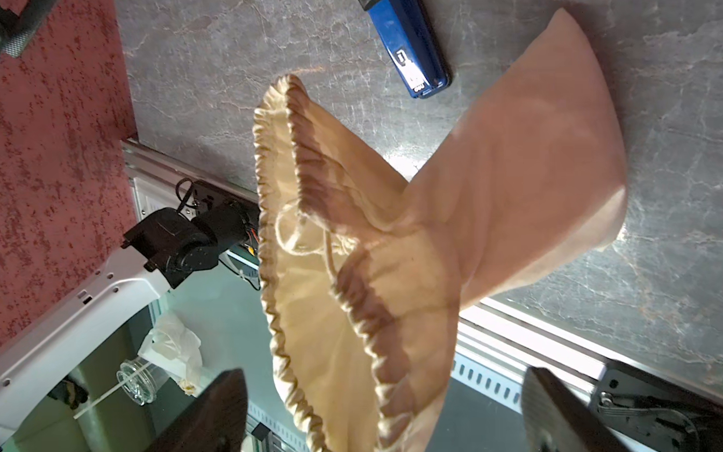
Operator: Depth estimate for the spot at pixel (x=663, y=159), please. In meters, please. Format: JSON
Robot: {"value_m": 0.270}
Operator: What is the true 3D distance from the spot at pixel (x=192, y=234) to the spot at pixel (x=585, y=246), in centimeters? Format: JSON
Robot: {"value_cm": 44.5}
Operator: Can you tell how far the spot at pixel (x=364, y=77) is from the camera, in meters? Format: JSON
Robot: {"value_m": 0.377}
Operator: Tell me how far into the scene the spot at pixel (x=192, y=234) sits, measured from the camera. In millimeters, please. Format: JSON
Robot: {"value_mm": 484}
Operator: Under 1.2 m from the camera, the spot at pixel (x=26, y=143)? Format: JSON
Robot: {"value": true}
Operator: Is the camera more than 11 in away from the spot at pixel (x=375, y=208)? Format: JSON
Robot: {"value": false}
